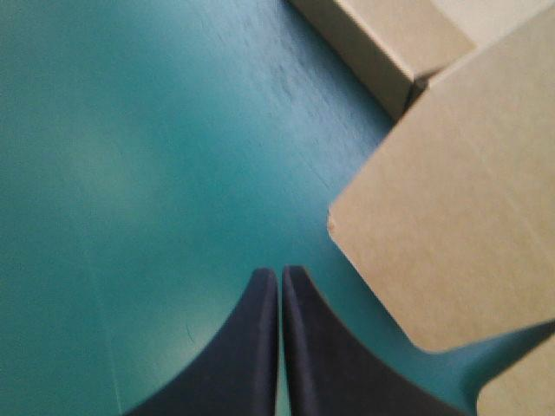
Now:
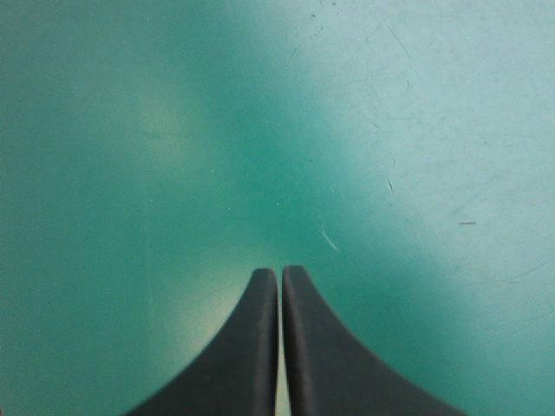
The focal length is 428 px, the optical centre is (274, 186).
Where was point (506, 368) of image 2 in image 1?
out of view
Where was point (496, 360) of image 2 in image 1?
out of view
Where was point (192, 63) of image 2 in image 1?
[138, 207]
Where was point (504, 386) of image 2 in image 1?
out of view
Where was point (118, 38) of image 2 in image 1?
[65, 189]
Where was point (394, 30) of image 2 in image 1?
[307, 170]
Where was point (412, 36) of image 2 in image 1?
[322, 174]
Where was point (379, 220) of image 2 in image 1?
hidden
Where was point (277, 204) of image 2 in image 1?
hidden
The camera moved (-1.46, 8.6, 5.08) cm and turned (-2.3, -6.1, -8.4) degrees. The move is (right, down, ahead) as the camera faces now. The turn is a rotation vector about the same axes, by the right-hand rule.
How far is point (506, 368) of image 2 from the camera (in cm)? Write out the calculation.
Same point in image 1: out of view, so can't triangulate
Depth by eye ≈ 24.6 cm
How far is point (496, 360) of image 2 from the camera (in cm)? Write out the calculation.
Same point in image 1: out of view, so can't triangulate
Depth by eye ≈ 24.9 cm
